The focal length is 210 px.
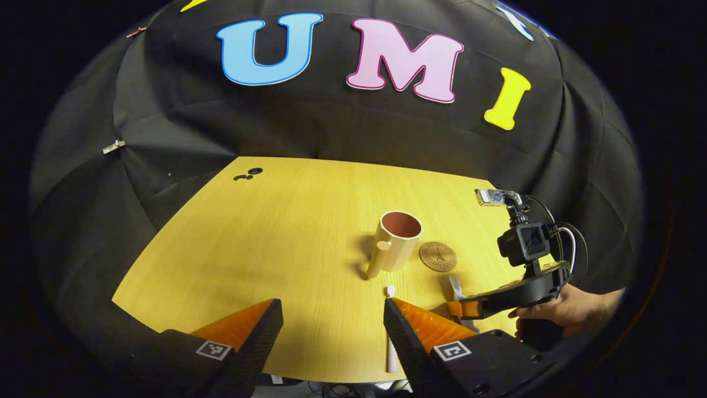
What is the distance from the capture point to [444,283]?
0.342 metres

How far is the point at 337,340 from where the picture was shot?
22.9 centimetres

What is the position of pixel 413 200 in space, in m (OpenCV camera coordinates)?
(0.177, 0.004, 0.586)

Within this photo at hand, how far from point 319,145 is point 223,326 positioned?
695mm

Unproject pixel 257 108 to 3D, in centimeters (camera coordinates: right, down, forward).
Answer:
(-30.0, -34.2, 56.0)

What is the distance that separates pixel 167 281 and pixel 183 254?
0.259 ft

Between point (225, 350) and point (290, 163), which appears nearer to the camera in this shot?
point (225, 350)

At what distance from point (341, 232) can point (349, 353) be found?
278mm

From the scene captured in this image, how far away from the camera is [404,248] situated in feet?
1.058

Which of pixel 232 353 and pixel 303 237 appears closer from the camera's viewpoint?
pixel 232 353

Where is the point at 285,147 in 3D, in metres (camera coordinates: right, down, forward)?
(-0.241, -0.216, 0.695)

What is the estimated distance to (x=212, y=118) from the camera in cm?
53.9

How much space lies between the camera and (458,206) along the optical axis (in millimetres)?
588

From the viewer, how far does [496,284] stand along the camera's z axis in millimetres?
337

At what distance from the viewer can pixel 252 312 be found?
0.330 feet

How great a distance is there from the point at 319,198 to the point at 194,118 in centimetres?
56.2

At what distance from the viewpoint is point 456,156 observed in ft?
2.393

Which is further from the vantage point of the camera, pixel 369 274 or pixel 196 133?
pixel 196 133

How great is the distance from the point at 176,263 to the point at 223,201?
23.7 cm

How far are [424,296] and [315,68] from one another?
693 millimetres

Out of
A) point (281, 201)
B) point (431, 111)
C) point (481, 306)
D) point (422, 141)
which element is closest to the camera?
point (481, 306)

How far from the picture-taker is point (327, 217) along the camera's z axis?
473 mm

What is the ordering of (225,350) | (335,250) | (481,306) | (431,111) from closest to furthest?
(225,350), (481,306), (335,250), (431,111)
